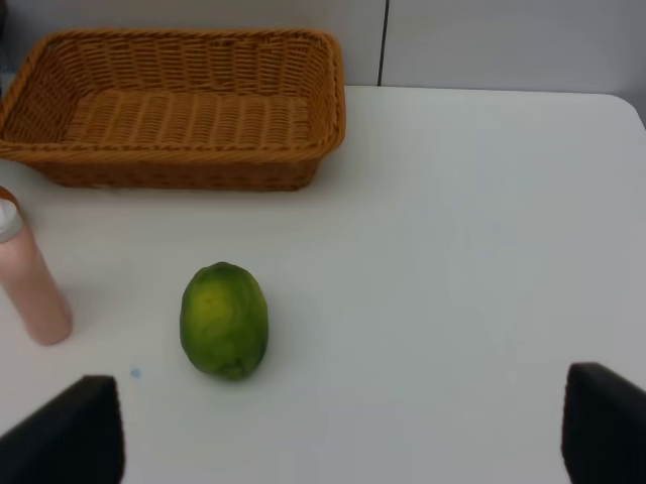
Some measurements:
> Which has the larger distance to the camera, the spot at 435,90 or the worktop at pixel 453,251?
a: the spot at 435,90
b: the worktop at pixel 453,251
a
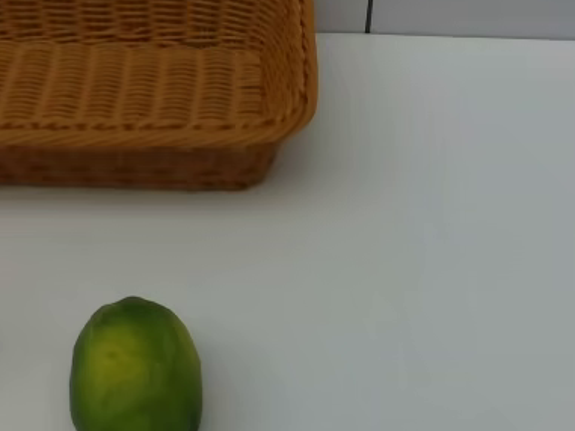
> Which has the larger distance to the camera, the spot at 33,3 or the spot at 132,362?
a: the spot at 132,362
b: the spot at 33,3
b
